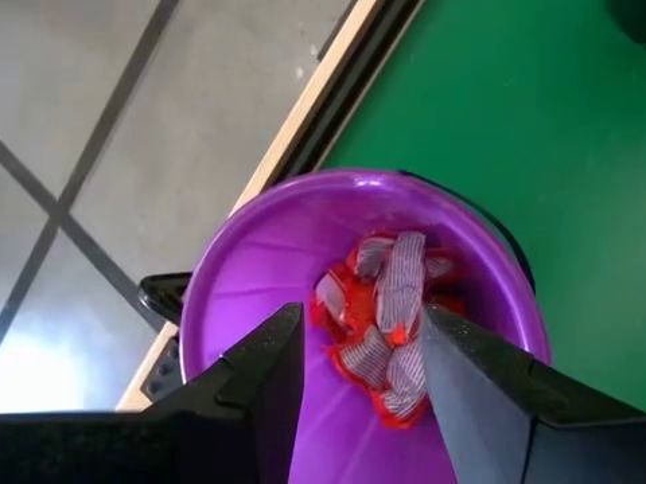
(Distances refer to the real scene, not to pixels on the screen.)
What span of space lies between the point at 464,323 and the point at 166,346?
1.080 ft

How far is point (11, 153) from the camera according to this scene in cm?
173.8

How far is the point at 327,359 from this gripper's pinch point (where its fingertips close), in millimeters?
195

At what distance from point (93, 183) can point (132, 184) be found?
0.190 meters

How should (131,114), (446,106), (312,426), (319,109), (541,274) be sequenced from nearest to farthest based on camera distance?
(312,426) → (541,274) → (446,106) → (319,109) → (131,114)

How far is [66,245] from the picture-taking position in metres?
1.622

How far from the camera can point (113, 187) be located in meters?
1.526

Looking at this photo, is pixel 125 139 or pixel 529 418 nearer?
pixel 529 418

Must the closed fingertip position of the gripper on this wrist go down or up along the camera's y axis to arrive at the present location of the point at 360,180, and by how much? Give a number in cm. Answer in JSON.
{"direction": "up", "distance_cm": 4.5}

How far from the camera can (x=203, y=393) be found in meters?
0.062

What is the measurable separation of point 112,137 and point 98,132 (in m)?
0.069

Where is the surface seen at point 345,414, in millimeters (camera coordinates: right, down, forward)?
(14, 109, 273)

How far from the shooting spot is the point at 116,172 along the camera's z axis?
4.984 feet

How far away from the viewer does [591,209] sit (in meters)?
0.269

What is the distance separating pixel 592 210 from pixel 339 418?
20.4cm

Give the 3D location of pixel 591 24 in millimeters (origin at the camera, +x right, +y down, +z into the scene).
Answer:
(167, -135, 269)

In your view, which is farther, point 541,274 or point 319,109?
point 319,109

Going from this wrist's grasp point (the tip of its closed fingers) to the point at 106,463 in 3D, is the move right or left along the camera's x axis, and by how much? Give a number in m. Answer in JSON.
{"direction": "left", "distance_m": 0.028}

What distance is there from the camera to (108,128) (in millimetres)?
1532

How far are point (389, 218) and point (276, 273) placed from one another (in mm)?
75

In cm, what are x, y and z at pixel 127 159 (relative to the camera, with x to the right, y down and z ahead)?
(-67.3, -28.5, 149.9)

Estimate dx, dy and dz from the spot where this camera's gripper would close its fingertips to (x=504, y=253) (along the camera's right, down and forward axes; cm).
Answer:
(5.8, -1.6, 5.6)

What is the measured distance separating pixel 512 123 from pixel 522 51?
0.046 m

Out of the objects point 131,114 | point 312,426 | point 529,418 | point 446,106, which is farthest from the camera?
point 131,114

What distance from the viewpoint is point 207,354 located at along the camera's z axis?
0.225 meters

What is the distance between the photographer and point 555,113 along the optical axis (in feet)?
0.907
